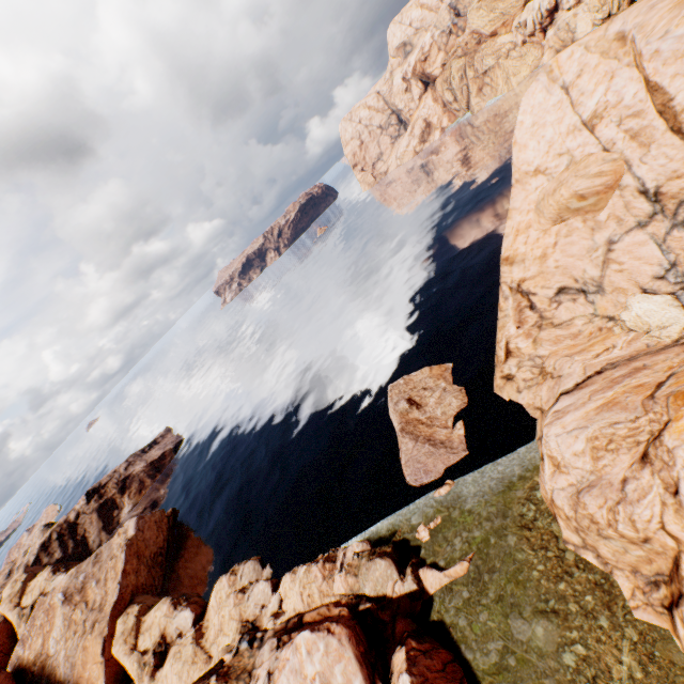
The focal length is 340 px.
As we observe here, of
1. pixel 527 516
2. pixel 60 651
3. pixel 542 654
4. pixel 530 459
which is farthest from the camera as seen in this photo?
pixel 60 651

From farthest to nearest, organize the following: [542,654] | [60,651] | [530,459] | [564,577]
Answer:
1. [60,651]
2. [530,459]
3. [564,577]
4. [542,654]

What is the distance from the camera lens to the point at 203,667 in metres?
29.2

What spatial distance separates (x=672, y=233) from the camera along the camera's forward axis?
1950cm

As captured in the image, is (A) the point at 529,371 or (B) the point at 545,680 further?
(A) the point at 529,371

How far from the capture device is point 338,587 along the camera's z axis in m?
25.4

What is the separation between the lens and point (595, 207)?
2291cm

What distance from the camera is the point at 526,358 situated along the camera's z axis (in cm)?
2941

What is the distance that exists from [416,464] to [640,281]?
21961 mm

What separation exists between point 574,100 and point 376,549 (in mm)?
34260

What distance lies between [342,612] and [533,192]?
3368 cm

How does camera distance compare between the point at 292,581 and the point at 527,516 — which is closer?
the point at 527,516

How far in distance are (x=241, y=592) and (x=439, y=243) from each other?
59.2 m

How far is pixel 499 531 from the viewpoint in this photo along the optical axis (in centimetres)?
2230

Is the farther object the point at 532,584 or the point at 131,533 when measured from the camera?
the point at 131,533

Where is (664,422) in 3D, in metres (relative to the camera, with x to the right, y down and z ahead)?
(14.27, 3.57, 15.14)

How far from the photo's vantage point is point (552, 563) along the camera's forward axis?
18.7m

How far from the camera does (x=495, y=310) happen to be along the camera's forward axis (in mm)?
40312

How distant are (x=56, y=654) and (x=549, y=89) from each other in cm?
8370

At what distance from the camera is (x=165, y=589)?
47.8 meters

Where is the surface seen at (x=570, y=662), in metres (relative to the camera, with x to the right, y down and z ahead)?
(10.11, 14.18, 15.15)

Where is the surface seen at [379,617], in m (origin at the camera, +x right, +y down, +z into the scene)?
(2.44, 17.70, 22.00)

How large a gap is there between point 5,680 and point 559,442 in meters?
77.0
